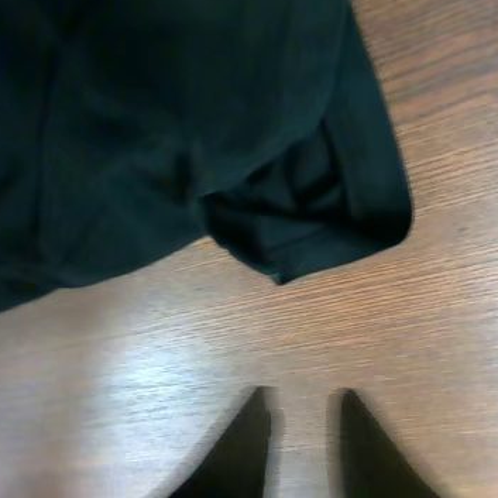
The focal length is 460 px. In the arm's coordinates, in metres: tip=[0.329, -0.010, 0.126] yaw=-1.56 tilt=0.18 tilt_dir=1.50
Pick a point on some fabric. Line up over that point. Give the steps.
Fabric: at (98, 124)
Spot straight below the gripper: (351, 209)
Gap right in the picture ≈ -0.118 m
Gap up in the picture ≈ 0.034 m
Picture right, in the arm's axes = (cos(yaw), sin(yaw)) = (cos(-1.56), sin(-1.56)) = (0.011, -1.000)
Picture up, in the arm's axes = (-sin(yaw), cos(yaw)) = (1.000, 0.011)
Move = gap right * picture right + gap up * picture up = -0.118 * (0.011, -1.000) + 0.034 * (1.000, 0.011) = (0.033, 0.118) m
Goal = tip + move = (0.329, -0.010) + (0.033, 0.118) = (0.362, 0.108) m
Length of the move = sqrt(0.033^2 + 0.118^2) = 0.123 m
Lined up already (within 0.02 m)? 0.123 >= 0.02, so no
